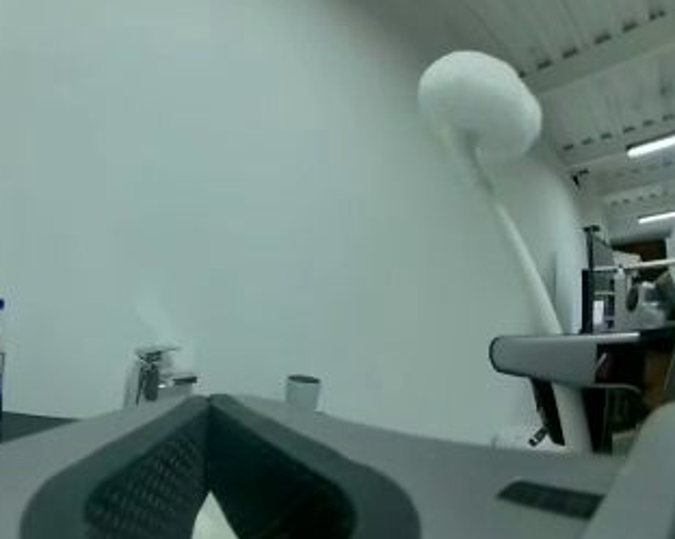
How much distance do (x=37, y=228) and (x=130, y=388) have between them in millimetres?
443

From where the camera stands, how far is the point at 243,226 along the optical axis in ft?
2.909

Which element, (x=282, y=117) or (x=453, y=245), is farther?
(x=453, y=245)

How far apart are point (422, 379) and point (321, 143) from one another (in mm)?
1057

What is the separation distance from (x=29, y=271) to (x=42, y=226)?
0.110 m

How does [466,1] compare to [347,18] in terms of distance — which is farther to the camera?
[466,1]

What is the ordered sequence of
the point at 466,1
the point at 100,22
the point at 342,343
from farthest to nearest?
the point at 466,1 → the point at 342,343 → the point at 100,22

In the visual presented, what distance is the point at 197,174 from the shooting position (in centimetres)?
79.0

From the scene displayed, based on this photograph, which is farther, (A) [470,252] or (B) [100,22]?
(A) [470,252]

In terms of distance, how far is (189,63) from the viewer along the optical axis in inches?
30.22

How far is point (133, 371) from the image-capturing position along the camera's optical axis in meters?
0.653

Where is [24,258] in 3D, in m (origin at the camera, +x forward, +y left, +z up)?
(0.489, 0.660, 0.007)

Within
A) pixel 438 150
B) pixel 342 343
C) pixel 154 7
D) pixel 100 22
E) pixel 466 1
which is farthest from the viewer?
pixel 466 1

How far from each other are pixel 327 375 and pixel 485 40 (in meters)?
2.729

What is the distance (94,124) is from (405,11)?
191.8 cm

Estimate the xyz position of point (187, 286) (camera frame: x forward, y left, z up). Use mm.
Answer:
(771, 375, -51)

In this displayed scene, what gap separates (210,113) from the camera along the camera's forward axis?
0.817m

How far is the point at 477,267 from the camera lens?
1.853 m

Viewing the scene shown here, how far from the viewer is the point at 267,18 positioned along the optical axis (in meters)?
0.980

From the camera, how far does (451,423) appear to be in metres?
1.644

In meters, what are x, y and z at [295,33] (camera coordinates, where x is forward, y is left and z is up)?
(1.066, 0.101, 0.886)

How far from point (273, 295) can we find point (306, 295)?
0.119 m

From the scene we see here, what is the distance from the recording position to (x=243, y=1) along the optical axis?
2.992 feet
